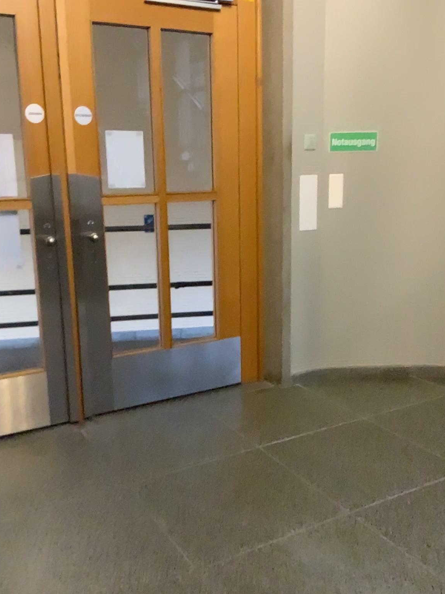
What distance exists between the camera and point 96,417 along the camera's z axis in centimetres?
346

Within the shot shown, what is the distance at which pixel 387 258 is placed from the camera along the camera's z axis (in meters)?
3.89

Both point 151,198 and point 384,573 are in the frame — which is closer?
point 384,573

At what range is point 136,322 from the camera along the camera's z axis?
3563 mm

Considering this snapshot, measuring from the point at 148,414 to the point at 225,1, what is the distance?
7.65ft

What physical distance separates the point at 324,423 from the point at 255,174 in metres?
1.48

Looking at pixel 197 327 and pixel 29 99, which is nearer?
pixel 29 99

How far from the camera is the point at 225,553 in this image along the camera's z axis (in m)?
2.21

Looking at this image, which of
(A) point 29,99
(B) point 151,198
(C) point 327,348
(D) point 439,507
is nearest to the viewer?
(D) point 439,507

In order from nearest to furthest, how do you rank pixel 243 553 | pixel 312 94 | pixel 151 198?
pixel 243 553
pixel 151 198
pixel 312 94

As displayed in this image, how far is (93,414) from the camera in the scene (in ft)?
11.4

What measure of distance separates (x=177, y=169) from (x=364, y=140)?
3.78 feet

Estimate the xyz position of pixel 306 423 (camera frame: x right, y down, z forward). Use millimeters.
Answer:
(456, 682, 3325)

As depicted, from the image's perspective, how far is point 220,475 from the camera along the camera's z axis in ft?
9.06

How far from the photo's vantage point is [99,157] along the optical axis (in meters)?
3.23

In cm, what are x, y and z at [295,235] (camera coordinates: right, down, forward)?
(44, -37, 376)

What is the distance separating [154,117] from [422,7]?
67.1 inches

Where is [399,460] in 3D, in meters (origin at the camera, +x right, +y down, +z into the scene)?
(0.83, 0.77, 2.88)

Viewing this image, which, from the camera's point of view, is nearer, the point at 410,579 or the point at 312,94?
the point at 410,579

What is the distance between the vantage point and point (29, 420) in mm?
3276

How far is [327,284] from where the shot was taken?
3.90 metres

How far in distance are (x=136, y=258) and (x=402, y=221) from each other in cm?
166

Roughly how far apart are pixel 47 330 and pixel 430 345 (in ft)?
7.88
